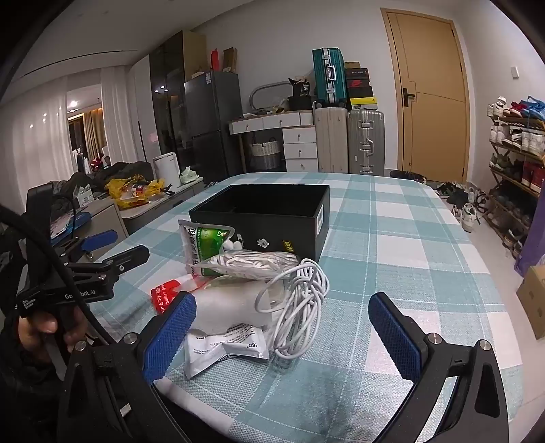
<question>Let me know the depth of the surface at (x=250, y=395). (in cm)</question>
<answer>Its depth is about 12.6 centimeters.</answer>
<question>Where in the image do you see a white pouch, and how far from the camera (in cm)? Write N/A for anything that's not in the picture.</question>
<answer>(x=224, y=347), 15.2 centimeters</answer>
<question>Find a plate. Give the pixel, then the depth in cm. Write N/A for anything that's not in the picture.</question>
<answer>N/A</answer>
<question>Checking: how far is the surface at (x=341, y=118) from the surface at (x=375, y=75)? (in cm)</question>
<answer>That's roughly 81.6 centimeters.</answer>
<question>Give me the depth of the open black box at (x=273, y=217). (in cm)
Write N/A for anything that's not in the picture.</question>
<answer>Depth: 23.3 centimeters.</answer>
